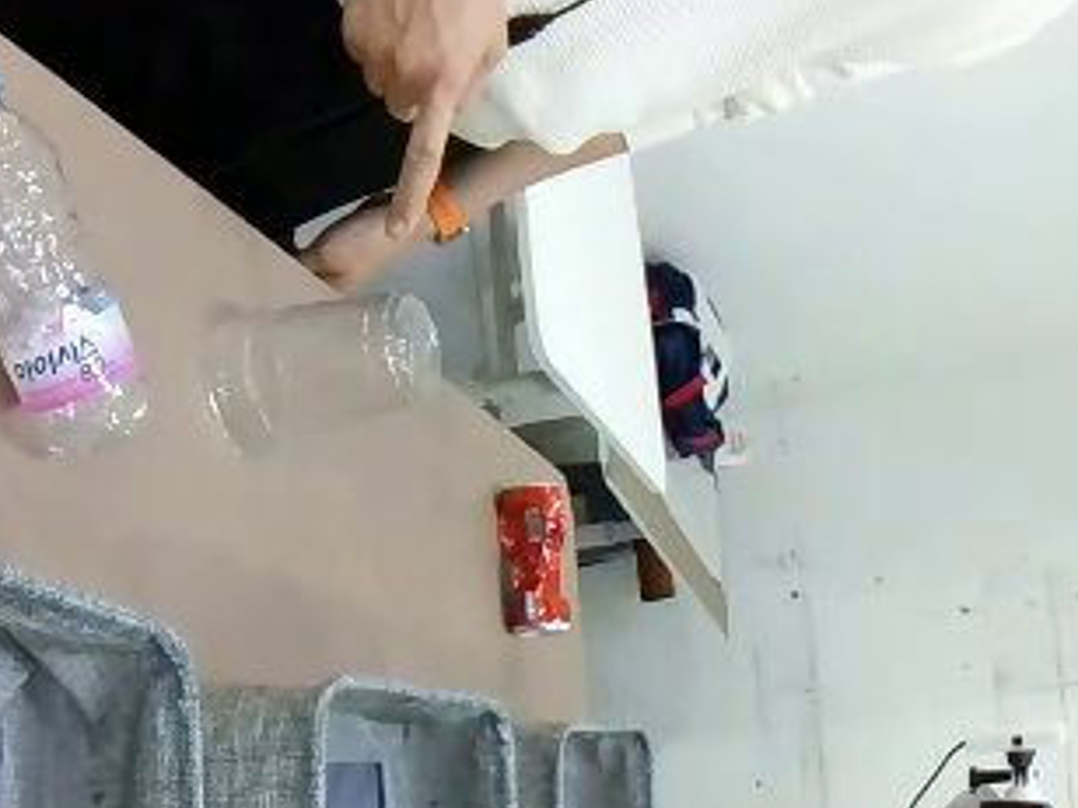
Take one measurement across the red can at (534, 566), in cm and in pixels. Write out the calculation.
Real size: about 12.2 cm
Opposite edges: (532, 487), (537, 630)
Apparent size = sqrt((537 - 532)^2 + (630 - 487)^2) = 143 px
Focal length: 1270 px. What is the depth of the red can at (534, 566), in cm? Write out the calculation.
Depth = focal length * real size / apparent size = 1270 * 12.2 / 143 = 108.3 cm
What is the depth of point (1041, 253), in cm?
268.2
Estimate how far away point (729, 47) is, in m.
0.724
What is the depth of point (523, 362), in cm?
136.3
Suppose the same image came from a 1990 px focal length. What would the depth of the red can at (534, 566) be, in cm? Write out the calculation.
Depth = focal length * real size / apparent size = 1990 * 12.2 / 143 = 169.8 cm
